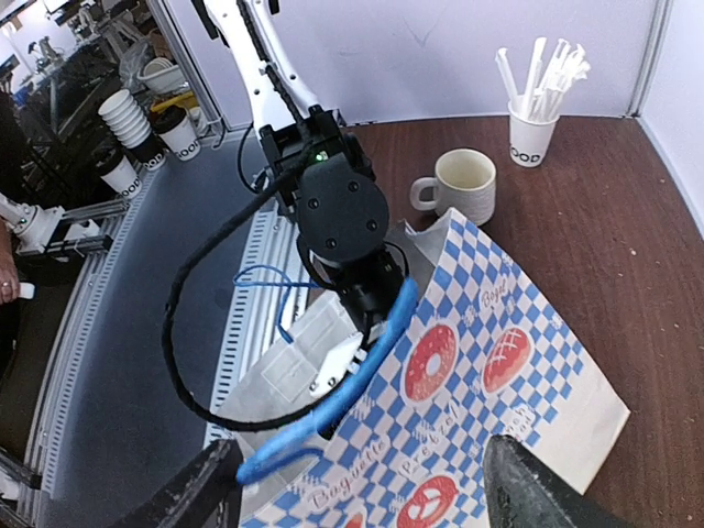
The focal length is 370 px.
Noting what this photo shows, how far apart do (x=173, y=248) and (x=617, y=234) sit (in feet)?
2.643

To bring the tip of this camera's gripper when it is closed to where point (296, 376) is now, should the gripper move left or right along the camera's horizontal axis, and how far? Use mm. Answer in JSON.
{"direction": "left", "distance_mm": 76}

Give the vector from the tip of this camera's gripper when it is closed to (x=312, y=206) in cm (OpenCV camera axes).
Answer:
(-2.9, -8.8, 13.5)

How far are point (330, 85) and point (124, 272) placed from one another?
594 millimetres

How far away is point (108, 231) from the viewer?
755mm

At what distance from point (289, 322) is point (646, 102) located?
90.2 cm

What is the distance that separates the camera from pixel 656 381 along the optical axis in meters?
0.379

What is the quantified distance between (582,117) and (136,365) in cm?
100.6

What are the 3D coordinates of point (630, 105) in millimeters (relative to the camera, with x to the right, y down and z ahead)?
(654, -374, 673)

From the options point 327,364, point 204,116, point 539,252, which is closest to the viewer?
point 327,364

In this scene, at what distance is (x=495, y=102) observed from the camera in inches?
29.52

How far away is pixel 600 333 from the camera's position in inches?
17.19

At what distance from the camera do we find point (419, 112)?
0.799m

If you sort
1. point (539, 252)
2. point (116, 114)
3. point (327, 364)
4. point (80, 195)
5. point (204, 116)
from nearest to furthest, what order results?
point (327, 364)
point (539, 252)
point (116, 114)
point (204, 116)
point (80, 195)

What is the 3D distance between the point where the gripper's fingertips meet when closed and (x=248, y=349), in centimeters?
47.2

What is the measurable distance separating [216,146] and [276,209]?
12.16 inches

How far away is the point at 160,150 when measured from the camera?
0.824 m

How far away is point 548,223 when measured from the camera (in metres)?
0.548

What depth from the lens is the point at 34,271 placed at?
30.07 inches

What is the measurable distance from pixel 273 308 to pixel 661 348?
586 millimetres

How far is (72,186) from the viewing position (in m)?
2.279

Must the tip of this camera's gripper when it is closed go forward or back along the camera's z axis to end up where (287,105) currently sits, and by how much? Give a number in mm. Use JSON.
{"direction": "forward", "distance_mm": 202}

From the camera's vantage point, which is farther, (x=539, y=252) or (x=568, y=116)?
(x=568, y=116)

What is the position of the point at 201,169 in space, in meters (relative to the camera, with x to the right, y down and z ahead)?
(-0.357, -0.210, 0.790)

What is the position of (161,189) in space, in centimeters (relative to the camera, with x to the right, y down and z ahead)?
(-46.3, -16.9, 78.8)

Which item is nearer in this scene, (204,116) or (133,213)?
(133,213)

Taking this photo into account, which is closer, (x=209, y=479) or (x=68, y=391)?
(x=209, y=479)
